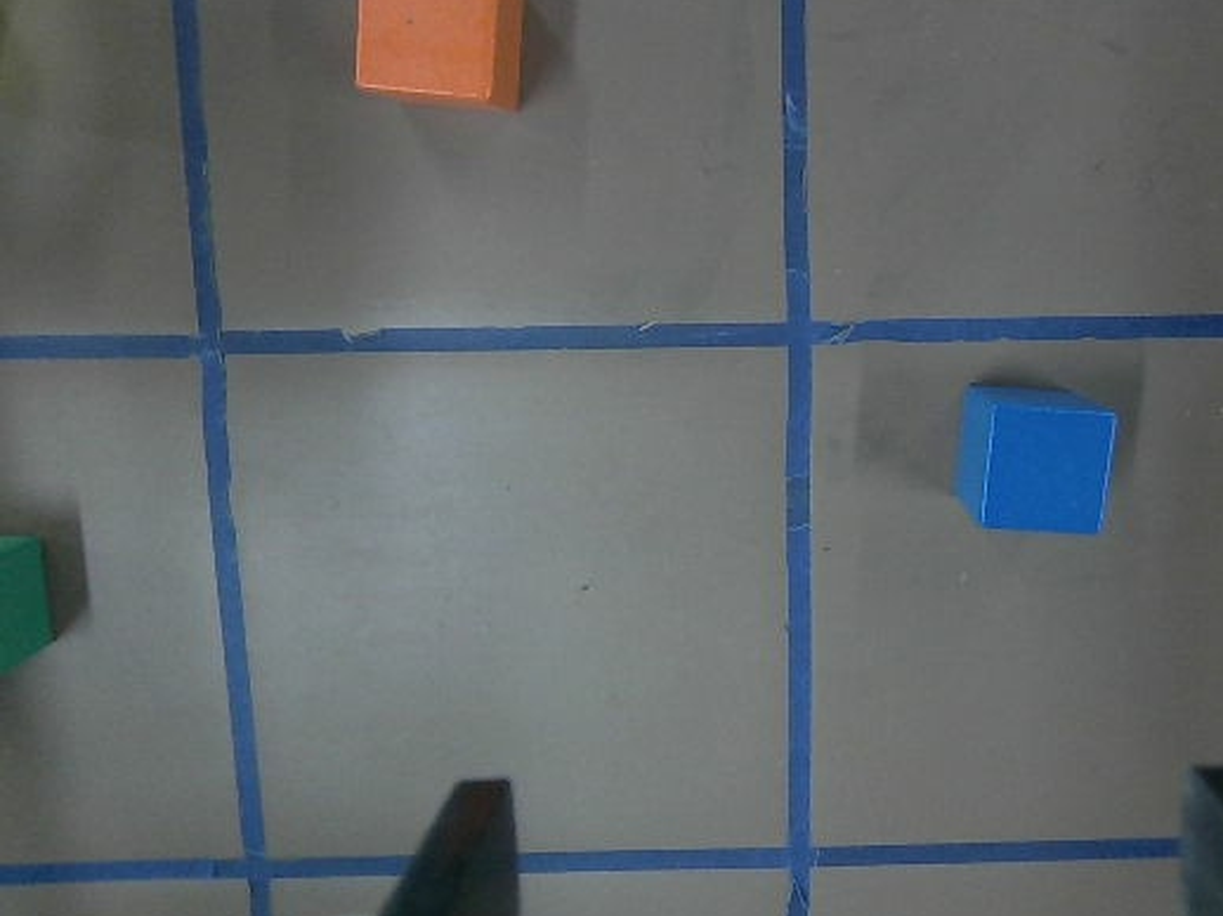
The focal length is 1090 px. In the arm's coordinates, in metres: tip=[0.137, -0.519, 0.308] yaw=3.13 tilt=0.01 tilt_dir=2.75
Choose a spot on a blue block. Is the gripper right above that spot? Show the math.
Blue block: at (1035, 447)
Where the gripper would land: (783, 466)
Offset right in the image ≈ 0.097 m
Offset up in the image ≈ 0.013 m
Image right, in the arm's axes = (cos(yaw), sin(yaw)) = (cos(3.13), sin(3.13)) = (-1.000, 0.012)
Image up, in the arm's axes = (-sin(yaw), cos(yaw)) = (-0.012, -1.000)
Move = offset right × image right + offset up × image up = 0.097 × (-1.000, 0.012) + 0.013 × (-0.012, -1.000) = (-0.097, -0.012) m
Target = tip + move = (0.137, -0.519) + (-0.097, -0.012) = (0.040, -0.531) m
Length of the move = √((-0.097)² + (-0.012)²) = 0.098 m
Lined up (within 0.02 m)? 0.098 ≥ 0.02, so no
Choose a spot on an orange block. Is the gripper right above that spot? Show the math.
Orange block: at (437, 17)
Where the gripper would land: (783, 466)
Offset right in the image ≈ -0.122 m
Offset up in the image ≈ 0.175 m
Image right, in the arm's axes = (cos(yaw), sin(yaw)) = (cos(3.13), sin(3.13)) = (-1.000, 0.012)
Image up, in the arm's axes = (-sin(yaw), cos(yaw)) = (-0.012, -1.000)
Move = offset right × image right + offset up × image up = -0.122 × (-1.000, 0.012) + 0.175 × (-0.012, -1.000) = (0.120, -0.176) m
Target = tip + move = (0.137, -0.519) + (0.120, -0.176) = (0.257, -0.695) m
Length of the move = √(0.120² + (-0.176)²) = 0.213 m
Lined up (within 0.02 m)? 0.213 ≥ 0.02, so no
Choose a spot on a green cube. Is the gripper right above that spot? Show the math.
Green cube: at (24, 577)
Where the gripper would land: (783, 466)
Offset right in the image ≈ -0.319 m
Offset up in the image ≈ -0.038 m
Image right, in the arm's axes = (cos(yaw), sin(yaw)) = (cos(3.13), sin(3.13)) = (-1.000, 0.012)
Image up, in the arm's axes = (-sin(yaw), cos(yaw)) = (-0.012, -1.000)
Move = offset right × image right + offset up × image up = -0.319 × (-1.000, 0.012) + (-0.038) × (-0.012, -1.000) = (0.319, 0.034) m
Target = tip + move = (0.137, -0.519) + (0.319, 0.034) = (0.456, -0.485) m
Length of the move = √(0.319² + 0.034²) = 0.321 m
Lined up (within 0.02 m)? 0.321 ≥ 0.02, so no
